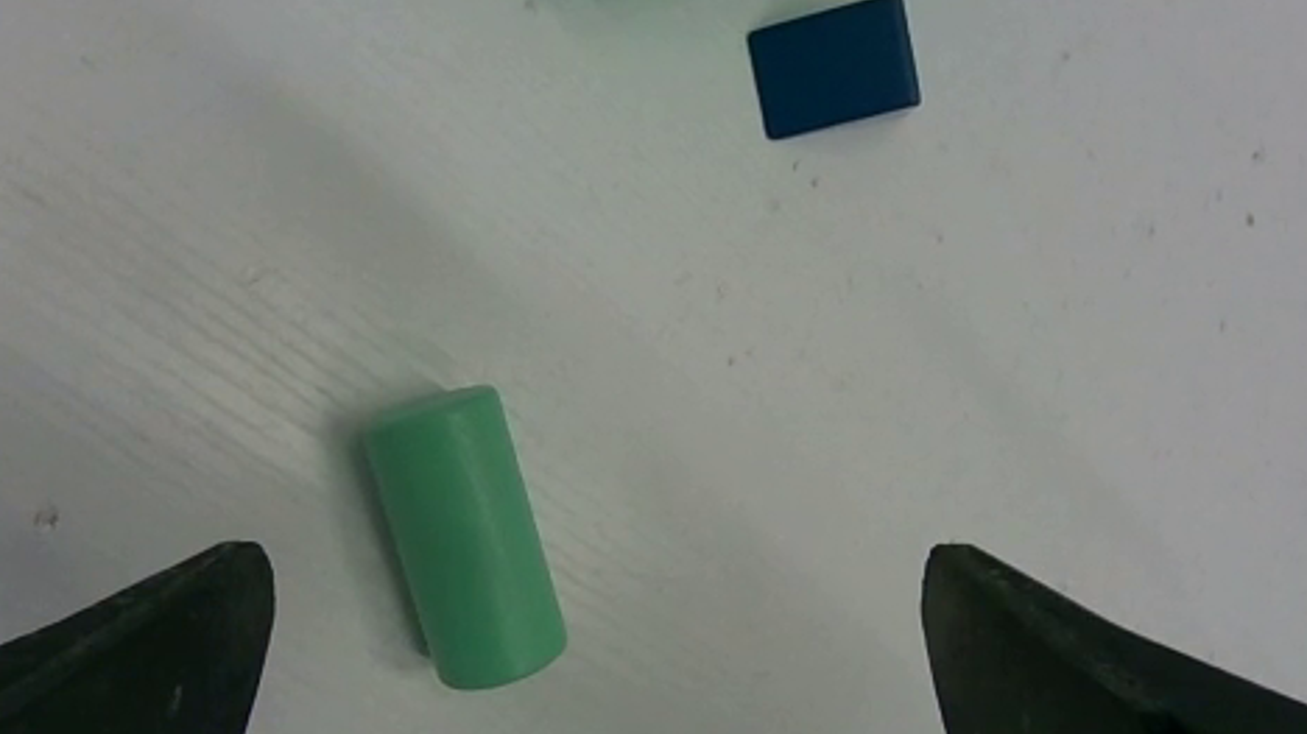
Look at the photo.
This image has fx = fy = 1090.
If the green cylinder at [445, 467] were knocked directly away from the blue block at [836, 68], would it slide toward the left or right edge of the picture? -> left
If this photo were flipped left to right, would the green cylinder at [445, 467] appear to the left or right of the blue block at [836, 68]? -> right
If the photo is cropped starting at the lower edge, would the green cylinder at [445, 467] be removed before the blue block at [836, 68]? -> yes
